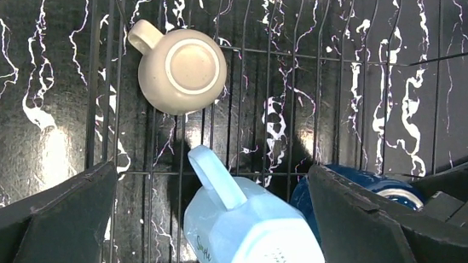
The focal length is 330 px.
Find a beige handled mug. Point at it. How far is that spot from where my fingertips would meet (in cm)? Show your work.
Where the fingertips would meet: pixel (213, 173), depth: about 14.9 cm
Beige handled mug: pixel (183, 63), depth: about 23.6 cm
Forward = object depth - fingertip depth = 23.6 - 14.9 = 8.7 cm
Right of the fingertips: about -2.2 cm
Down from the fingertips: about -6.7 cm
Straight-line distance = sqrt(forward^2 + right^2 + down^2) = sqrt(8.7^2 + (-2.2)^2 + (-6.7)^2) = 11.2 cm
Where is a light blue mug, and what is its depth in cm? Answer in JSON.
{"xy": [259, 253], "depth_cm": 19.3}
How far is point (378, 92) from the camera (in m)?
0.367
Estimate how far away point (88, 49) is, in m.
0.296
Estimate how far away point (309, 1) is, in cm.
34.7
